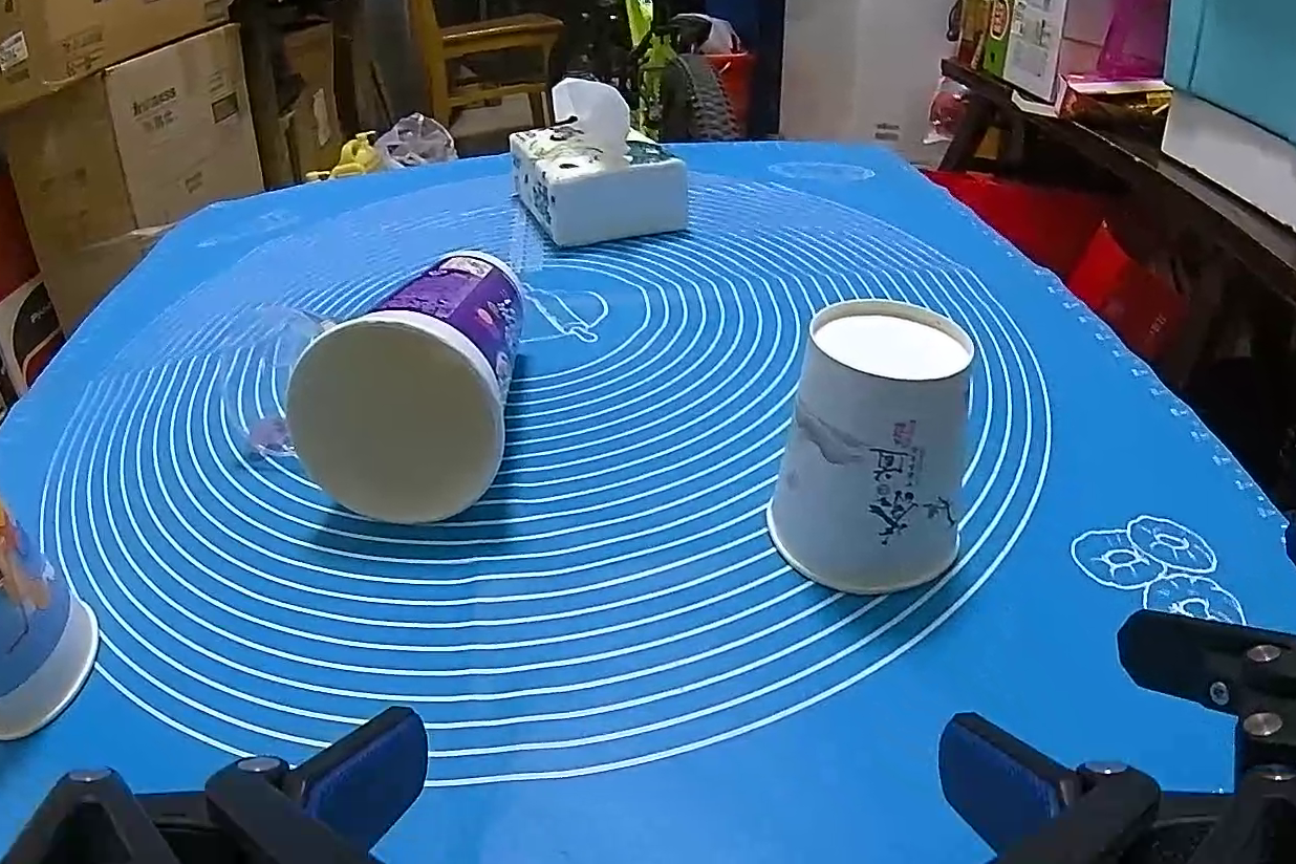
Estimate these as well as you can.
Operator: the white cup at (864, 514), width
I need it in inches.
Robot: 2.1 inches
Operator: What's the distance to the white cup at (864, 514) from the camera position, in inches?
Robot: 9.1 inches
Operator: What's your best estimate of how long the white cup at (864, 514) is, in inches?
Robot: 3.7 inches
